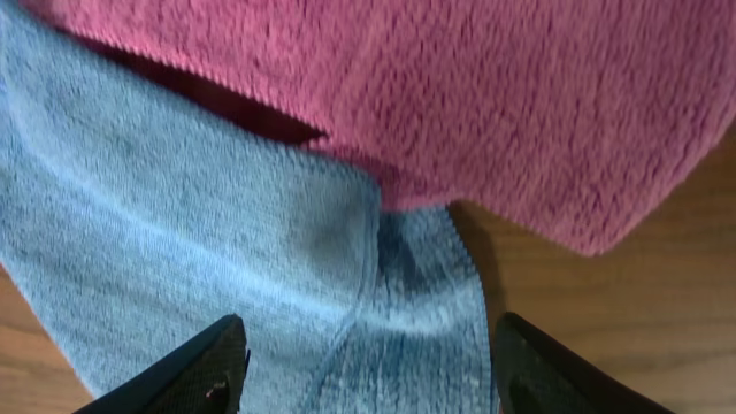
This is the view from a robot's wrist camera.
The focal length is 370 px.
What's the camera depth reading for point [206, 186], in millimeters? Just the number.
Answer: 127
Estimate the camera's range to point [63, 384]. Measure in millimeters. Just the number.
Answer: 175
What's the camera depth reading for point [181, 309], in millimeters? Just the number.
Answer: 158
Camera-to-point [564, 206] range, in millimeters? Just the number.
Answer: 103
